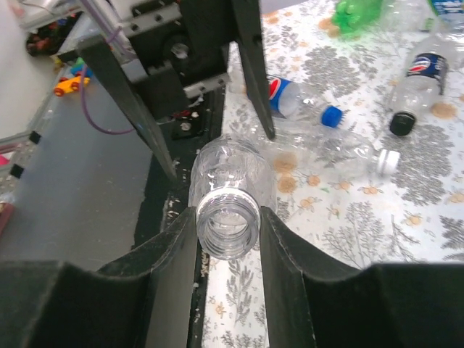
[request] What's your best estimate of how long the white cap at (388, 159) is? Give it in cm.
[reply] Around 3.2 centimetres long.
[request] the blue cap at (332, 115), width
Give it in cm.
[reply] About 2.9 centimetres, judging by the image.
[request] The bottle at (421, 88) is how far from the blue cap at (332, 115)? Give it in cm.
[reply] Somewhere around 11.8 centimetres.
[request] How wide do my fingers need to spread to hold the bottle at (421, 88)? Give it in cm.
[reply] roughly 5.4 centimetres
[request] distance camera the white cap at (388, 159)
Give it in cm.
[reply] Its depth is about 34.9 centimetres.
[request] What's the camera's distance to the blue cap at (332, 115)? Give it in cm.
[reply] Close to 41.6 centimetres.
